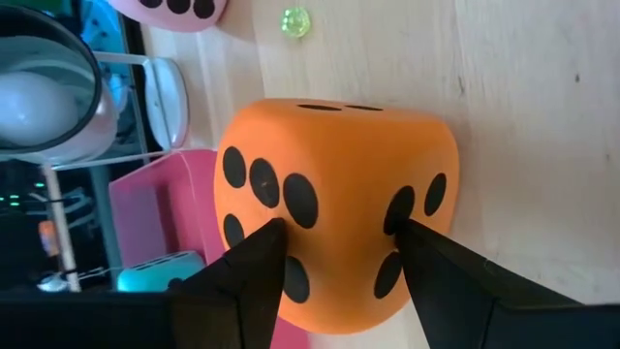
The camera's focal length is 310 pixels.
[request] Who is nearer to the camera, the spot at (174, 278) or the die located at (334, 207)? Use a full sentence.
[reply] Between the spot at (174, 278) and the die located at (334, 207), the lens is nearest to the die located at (334, 207).
